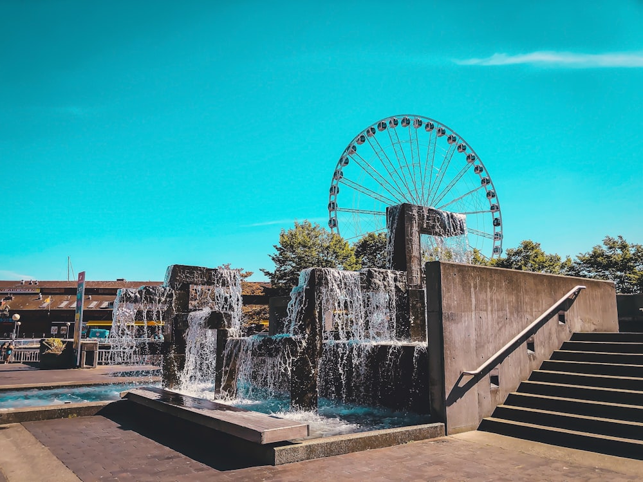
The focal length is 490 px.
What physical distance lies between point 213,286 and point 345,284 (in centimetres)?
452

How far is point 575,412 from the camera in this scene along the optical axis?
25.0 ft

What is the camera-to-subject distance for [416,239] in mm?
13353

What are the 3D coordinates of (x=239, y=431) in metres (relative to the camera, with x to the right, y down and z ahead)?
(-1.05, 2.44, 6.27)

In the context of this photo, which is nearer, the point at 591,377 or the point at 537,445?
the point at 537,445

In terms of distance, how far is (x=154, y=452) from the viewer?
665 centimetres

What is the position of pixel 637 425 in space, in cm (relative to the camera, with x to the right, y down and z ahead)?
(434, 254, 674)

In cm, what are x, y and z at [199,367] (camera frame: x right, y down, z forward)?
(-369, 383, 1482)

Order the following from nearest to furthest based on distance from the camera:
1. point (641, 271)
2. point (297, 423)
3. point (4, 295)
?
point (297, 423), point (641, 271), point (4, 295)

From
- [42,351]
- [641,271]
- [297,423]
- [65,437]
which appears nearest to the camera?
[297,423]

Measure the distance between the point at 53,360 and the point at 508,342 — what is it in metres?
19.0

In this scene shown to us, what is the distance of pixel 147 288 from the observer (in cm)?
1393

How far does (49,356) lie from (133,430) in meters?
15.0

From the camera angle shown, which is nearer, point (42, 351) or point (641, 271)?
point (42, 351)

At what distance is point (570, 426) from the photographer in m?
7.31

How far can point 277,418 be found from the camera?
685cm

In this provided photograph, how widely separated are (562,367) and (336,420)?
14.2 feet

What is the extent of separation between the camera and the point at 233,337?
449 inches

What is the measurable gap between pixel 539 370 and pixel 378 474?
5.01 m

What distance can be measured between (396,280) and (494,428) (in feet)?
16.5

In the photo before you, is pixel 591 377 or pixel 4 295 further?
pixel 4 295

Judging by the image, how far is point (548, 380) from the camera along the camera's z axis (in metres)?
8.81

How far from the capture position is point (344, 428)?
8.05 meters
